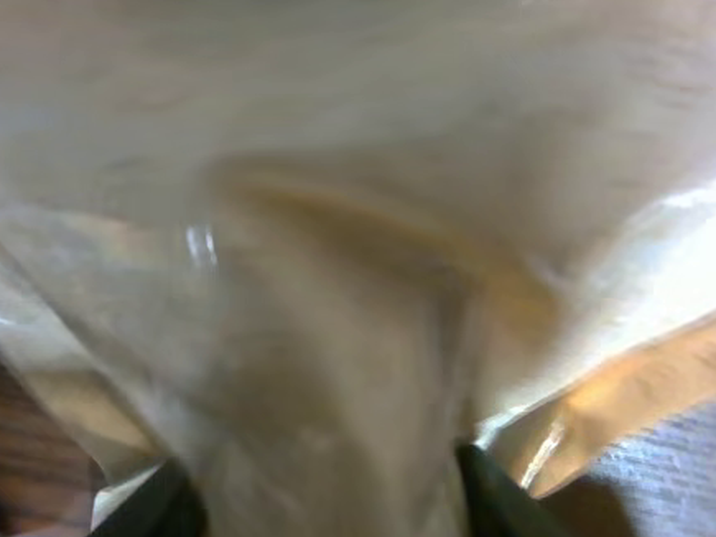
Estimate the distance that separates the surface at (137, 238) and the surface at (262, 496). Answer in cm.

5.0

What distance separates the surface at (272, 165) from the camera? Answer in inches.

3.3

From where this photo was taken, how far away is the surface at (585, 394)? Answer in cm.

9.8

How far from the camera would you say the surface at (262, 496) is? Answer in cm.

9.3

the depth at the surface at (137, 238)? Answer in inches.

3.4

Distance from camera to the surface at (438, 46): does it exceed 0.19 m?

no

